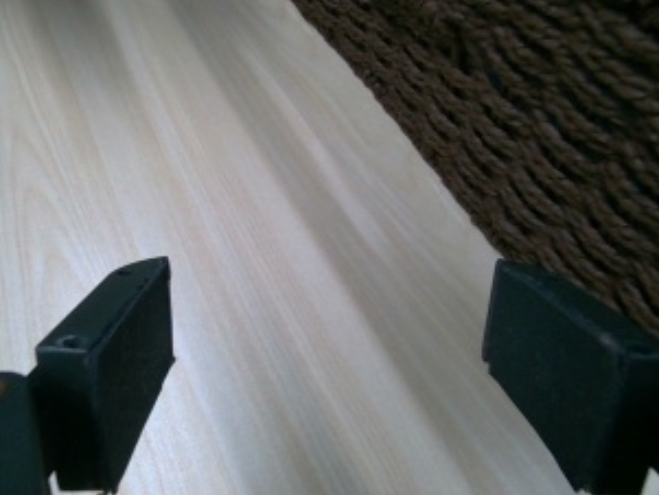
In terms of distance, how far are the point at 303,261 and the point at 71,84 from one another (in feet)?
0.581

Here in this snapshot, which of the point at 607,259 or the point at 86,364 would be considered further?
the point at 607,259

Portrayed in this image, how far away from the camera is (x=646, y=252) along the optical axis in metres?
0.147

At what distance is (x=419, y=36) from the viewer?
200 mm

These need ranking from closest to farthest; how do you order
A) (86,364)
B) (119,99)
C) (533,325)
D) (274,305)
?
(86,364) → (533,325) → (274,305) → (119,99)

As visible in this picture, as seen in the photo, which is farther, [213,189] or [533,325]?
[213,189]

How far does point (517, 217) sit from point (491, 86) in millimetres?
50

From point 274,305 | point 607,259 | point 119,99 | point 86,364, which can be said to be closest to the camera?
point 86,364

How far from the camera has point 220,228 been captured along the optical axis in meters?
0.214

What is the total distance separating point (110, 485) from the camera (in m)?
0.068

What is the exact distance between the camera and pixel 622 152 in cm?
13.9

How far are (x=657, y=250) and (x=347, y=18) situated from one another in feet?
0.574

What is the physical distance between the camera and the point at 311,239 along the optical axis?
21.3 cm

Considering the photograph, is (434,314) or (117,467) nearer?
(117,467)

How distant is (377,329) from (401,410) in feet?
0.105

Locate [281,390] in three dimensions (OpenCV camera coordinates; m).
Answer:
(-0.019, 0.055, 0.179)

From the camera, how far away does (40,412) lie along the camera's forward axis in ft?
0.199

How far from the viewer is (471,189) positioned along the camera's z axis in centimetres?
20.9

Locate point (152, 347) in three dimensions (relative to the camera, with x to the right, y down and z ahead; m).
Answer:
(-0.033, 0.018, 0.085)

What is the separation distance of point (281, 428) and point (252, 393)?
0.017 meters

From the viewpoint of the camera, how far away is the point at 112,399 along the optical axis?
69 millimetres

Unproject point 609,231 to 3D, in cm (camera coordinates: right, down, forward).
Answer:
(8.6, -0.5, 15.5)

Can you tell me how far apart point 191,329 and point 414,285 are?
3.71 inches
